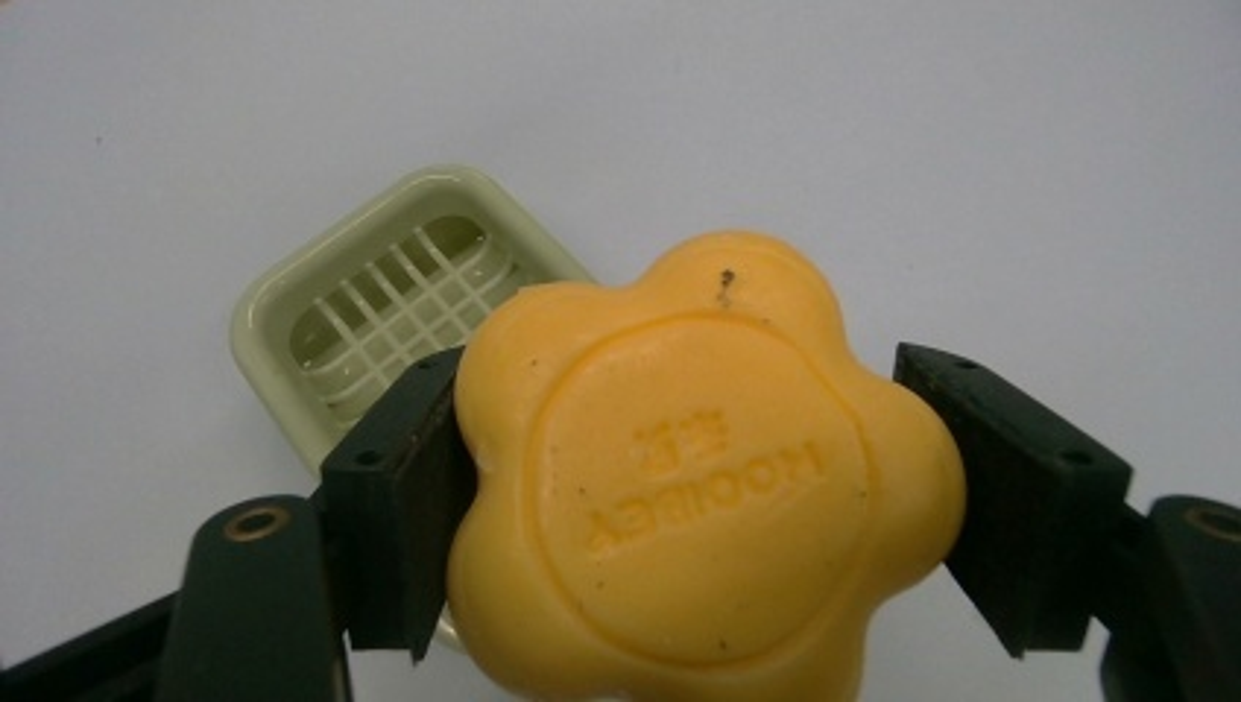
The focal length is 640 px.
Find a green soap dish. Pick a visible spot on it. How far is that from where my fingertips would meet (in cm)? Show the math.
Where the fingertips would meet: at (674, 393), depth: about 11.4 cm
Green soap dish: at (384, 291), depth: about 19.0 cm
Forward = object depth - fingertip depth = 19.0 - 11.4 = 7.6 cm
Right of the fingertips: about -8.0 cm
Down from the fingertips: about -2.6 cm
Total distance = sqrt(forward^2 + right^2 + down^2) = sqrt(7.6^2 + (-8.0)^2 + (-2.6)^2) = 11.3 cm
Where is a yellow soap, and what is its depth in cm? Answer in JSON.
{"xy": [721, 484], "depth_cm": 6.7}
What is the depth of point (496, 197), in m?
0.182
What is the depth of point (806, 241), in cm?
21.2
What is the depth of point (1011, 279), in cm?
20.6
